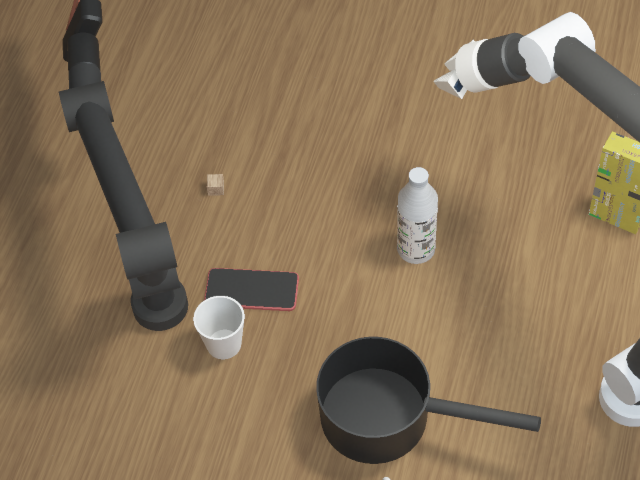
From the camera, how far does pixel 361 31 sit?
263.6 cm

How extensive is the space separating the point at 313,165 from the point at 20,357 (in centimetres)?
59.8

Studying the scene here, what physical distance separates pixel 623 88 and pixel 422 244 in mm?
544

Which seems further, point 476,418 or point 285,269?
point 285,269

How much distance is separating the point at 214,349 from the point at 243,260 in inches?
7.82

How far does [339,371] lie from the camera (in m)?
2.204

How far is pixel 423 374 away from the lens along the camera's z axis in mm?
2143

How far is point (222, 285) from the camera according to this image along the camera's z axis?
232.5 cm

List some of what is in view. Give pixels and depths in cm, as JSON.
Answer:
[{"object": "cube", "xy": [215, 184], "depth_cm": 241.8}, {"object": "bottle", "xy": [417, 218], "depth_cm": 223.6}]

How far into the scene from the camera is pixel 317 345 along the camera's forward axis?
7.432 ft

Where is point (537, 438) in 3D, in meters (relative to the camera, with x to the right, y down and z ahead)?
(0.331, 0.302, 2.160)

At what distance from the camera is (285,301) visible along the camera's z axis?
2304 mm

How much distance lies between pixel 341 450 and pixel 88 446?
0.390 metres

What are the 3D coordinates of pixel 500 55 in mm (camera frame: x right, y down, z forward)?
(261, -267, 2054)

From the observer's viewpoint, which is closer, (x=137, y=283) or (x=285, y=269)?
(x=137, y=283)

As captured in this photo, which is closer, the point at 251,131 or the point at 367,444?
the point at 367,444

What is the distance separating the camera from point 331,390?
2215mm

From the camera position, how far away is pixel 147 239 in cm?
202.9
